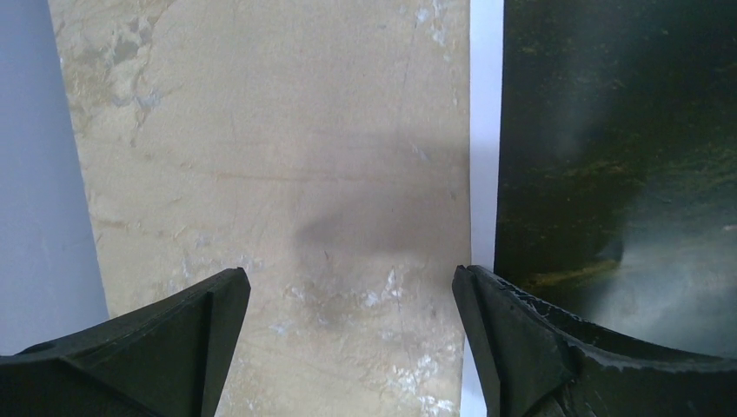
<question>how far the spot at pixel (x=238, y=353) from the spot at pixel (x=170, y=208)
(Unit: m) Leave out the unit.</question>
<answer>0.088</answer>
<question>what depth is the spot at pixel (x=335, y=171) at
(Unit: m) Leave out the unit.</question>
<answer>0.167</answer>
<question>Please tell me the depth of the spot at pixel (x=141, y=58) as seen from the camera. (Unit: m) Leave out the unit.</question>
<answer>0.193</answer>
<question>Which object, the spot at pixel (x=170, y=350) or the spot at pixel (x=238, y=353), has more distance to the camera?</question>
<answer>spot at pixel (x=238, y=353)</answer>
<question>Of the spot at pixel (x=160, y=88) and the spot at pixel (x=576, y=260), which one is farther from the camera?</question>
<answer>spot at pixel (x=160, y=88)</answer>
